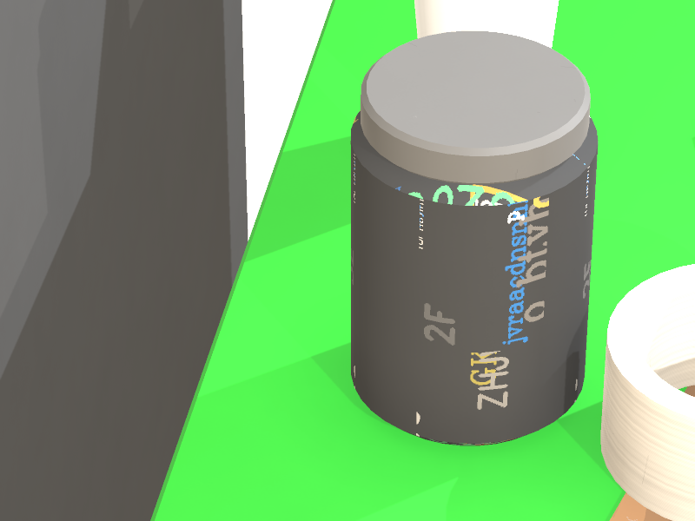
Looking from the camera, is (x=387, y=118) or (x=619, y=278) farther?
(x=619, y=278)

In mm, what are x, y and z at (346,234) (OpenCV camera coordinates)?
(-1, -11, 1173)

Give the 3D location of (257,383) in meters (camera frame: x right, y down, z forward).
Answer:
(-0.034, 0.046, 1.095)

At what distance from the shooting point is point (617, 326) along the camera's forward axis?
1.04 metres

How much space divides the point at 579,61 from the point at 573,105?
0.892 ft

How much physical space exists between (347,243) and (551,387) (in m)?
0.14

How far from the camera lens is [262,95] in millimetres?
2755

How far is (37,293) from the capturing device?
1.33m

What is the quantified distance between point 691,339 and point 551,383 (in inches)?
2.38

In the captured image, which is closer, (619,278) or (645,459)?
(645,459)

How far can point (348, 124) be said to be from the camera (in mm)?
1238

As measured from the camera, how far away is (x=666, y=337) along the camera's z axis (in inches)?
42.15

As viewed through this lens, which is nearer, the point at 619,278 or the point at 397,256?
the point at 397,256

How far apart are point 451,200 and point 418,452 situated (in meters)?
0.11

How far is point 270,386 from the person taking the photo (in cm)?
109.4

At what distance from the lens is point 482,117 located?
39.52 inches

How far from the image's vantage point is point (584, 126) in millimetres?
1012

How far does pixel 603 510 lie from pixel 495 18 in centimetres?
22.4

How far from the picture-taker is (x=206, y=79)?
1.67 metres

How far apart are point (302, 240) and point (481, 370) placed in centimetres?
15.5

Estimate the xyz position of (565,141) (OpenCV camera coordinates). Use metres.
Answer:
(0.074, -0.040, 1.001)
